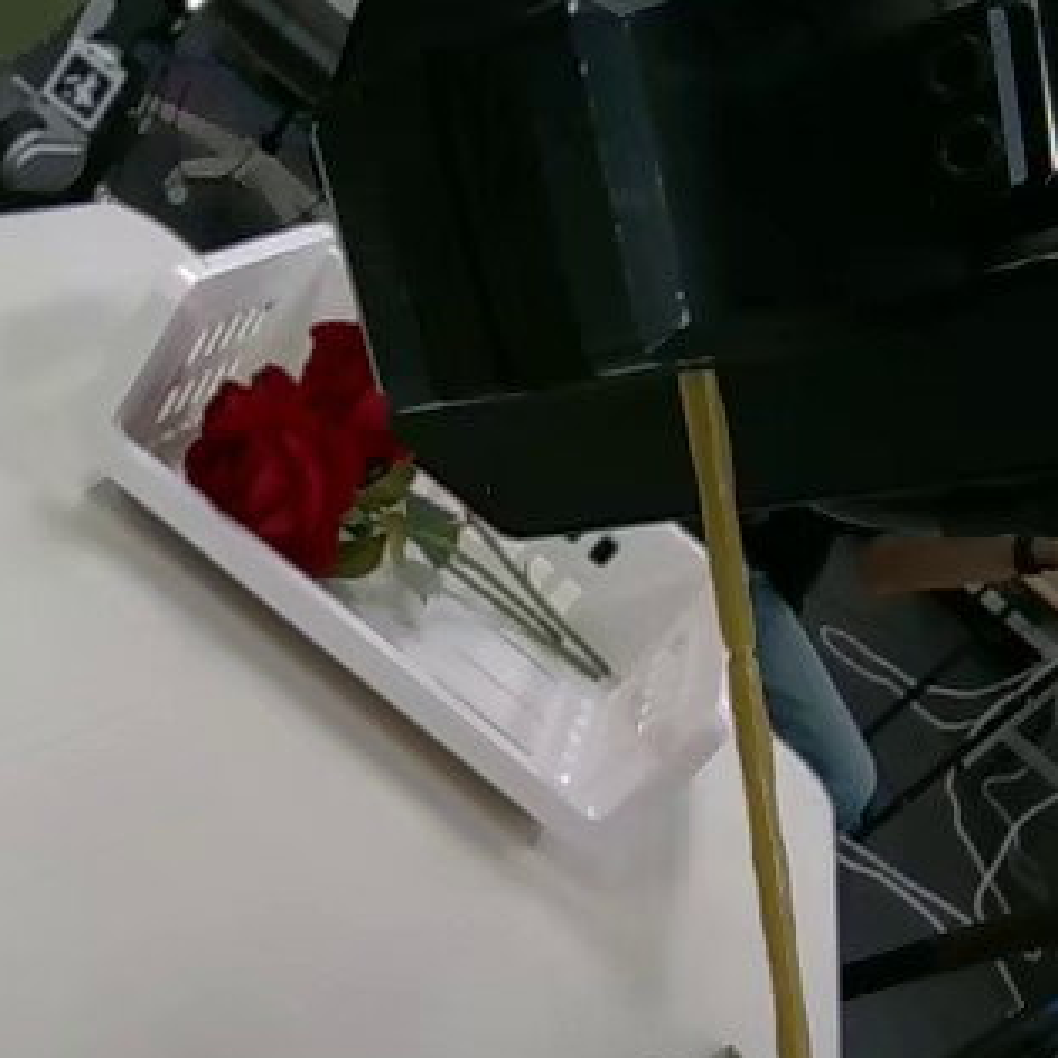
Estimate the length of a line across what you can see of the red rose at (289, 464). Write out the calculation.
Actual span ~ 7.0 cm
Edge pixels: (235, 519), (330, 424)
Span in pixels = sqrt((330 - 235)**2 + (519 - 424)**2) = 134 px
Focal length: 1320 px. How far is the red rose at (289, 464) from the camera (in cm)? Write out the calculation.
Distance = focal length * actual span / span in pixels = 1320 * 7.0 / 134 = 69.0 cm
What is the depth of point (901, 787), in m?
3.535
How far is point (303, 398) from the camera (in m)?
0.700
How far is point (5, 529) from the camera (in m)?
0.623
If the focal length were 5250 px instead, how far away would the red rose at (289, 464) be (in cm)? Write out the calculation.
Distance = focal length * actual span / span in pixels = 5250 * 7.0 / 134 = 274.3 cm
